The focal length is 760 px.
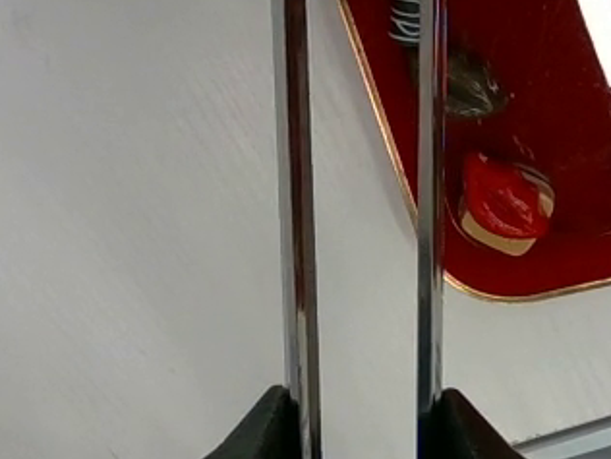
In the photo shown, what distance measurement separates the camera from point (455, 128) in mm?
235

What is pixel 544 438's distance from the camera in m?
0.287

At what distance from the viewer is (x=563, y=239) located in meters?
0.244

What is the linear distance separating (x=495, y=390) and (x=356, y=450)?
0.066 meters

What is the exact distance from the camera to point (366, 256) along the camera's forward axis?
267mm

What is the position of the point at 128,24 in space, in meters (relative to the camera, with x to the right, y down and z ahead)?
(-0.054, -0.063, 0.249)

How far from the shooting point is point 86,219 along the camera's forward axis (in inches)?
11.26

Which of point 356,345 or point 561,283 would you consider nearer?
point 561,283

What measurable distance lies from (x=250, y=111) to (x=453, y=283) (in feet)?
0.281

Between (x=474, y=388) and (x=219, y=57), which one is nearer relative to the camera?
(x=219, y=57)

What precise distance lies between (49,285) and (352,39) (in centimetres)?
16.0

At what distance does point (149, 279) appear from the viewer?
29.1cm

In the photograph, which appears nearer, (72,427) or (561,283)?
(561,283)

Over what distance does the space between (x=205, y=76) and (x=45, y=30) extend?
2.07 inches

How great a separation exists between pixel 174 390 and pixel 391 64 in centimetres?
16.5

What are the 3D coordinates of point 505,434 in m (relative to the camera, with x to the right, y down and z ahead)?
(0.079, 0.081, 0.289)

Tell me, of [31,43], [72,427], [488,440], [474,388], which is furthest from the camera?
[72,427]

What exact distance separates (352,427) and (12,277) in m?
0.145

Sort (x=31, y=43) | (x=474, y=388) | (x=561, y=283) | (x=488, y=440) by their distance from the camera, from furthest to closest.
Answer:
1. (x=474, y=388)
2. (x=31, y=43)
3. (x=561, y=283)
4. (x=488, y=440)

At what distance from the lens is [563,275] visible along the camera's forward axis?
0.784ft

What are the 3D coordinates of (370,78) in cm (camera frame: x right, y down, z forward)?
(1.9, -4.2, 21.9)

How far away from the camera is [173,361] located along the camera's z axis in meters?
0.308

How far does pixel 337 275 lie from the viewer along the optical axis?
273mm
